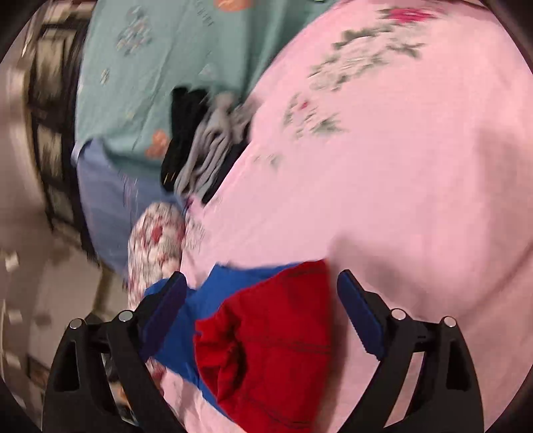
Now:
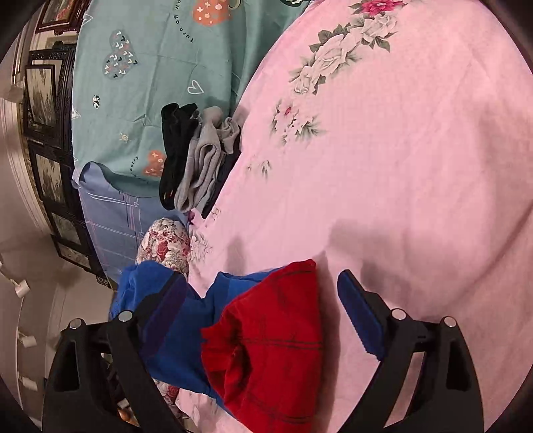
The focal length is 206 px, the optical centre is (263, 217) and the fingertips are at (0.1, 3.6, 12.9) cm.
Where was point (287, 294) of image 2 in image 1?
[295, 294]
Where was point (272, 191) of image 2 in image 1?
[281, 185]
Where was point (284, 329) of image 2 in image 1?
[289, 330]
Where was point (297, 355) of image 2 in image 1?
[301, 357]
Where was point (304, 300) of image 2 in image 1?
[313, 301]
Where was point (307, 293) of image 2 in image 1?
[317, 294]
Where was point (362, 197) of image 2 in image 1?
[379, 201]
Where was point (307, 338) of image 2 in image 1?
[313, 341]
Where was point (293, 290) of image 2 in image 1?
[303, 290]
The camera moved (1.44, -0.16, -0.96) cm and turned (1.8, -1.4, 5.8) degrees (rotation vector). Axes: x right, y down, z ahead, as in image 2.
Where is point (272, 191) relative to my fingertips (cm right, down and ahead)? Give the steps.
Match in image 1: (281, 185)
Lens distortion: small
With the camera's turn undone = (281, 185) rotated by (-1.8, 1.4, -5.8) degrees = (283, 190)
Shift in x = 283 − 272 = 11 px
Pixels from centre = 283 − 263 = 20 px
Depth = (focal length × move right − pixels from centre × move ahead) / shift = (206 × 1.44 − 20 × (-0.96)) / 11 = (296.64 − (-19.2)) / 11 = 315.84 / 11 = 28.7 cm
Right of the camera = (x − centre x) × depth / focal length = (272 − 263) × 28.7 / 206 = 1.3 cm
Down from the camera = (y − centre y) × depth / focal length = (191 − 217) × 28.7 / 206 = -3.6 cm
Offset = (right, down, depth) − fingertips = (1.3, -3.6, 28.7) − (0.1, 3.6, 12.9) = (1.2, -7.2, 15.8) cm
If I closed now, would that point be between the fingertips? no
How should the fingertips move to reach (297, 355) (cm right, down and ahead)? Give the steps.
Match in image 1: (301, 357)
Lens distortion: too large to triangulate
Depth by eye ≈ 11.4 cm
Right of the camera ≈ 2.3 cm
Down from the camera ≈ 9.3 cm
Offset = (right, down, depth) − fingertips = (2.3, 9.3, 11.4) − (0.1, 3.6, 12.9) = (2.2, 5.7, -1.5) cm
If I closed now, would that point be between the fingertips? no
